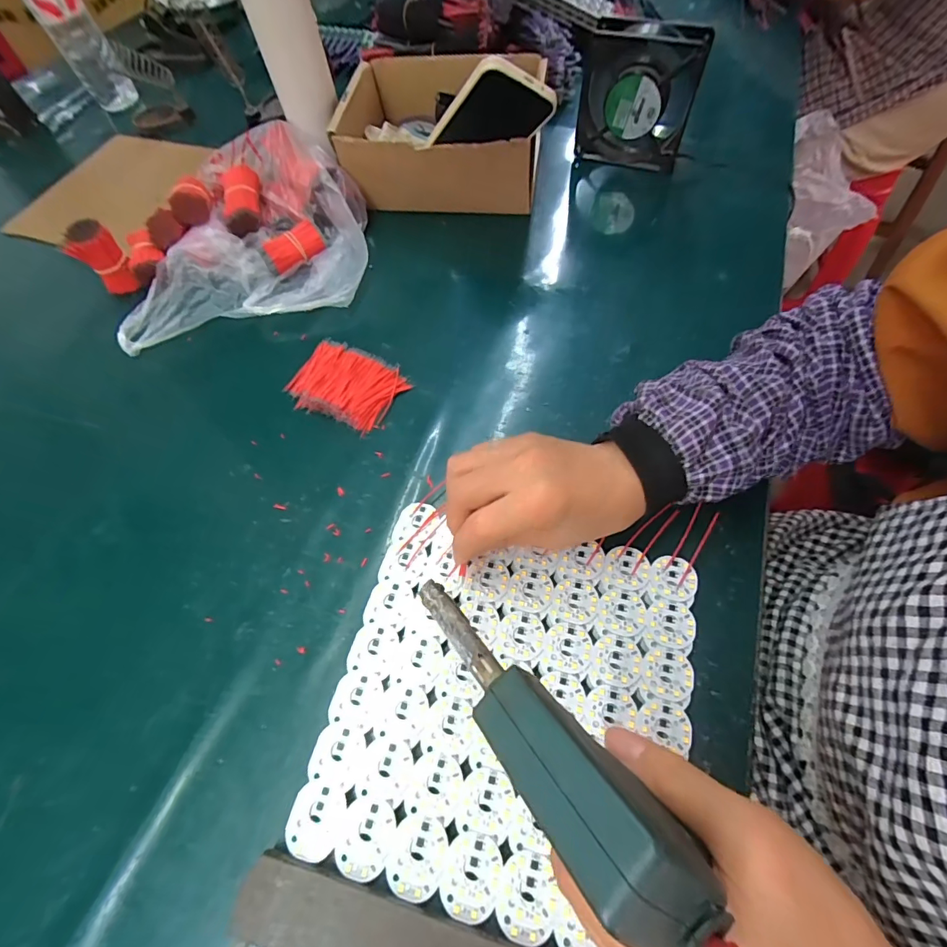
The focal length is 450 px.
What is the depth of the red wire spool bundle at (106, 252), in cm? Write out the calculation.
Opposite edges: (68, 226), (138, 290)
Physical size ≈ 9.9 cm
Size in the image = sqrt((138 - 68)^2 + (290 - 226)^2) = 95 px
Distance = focal length * physical size / size in the image = 450 * 9.9 / 95 = 46.9 cm
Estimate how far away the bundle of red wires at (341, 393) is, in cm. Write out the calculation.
Opposite edges: (285, 390), (412, 386)
Physical size ≈ 11.8 cm
Size in the image = sqrt((412 - 285)^2 + (390 - 386)^2) = 127 px
Distance = focal length * physical size / size in the image = 450 * 11.8 / 127 = 41.8 cm
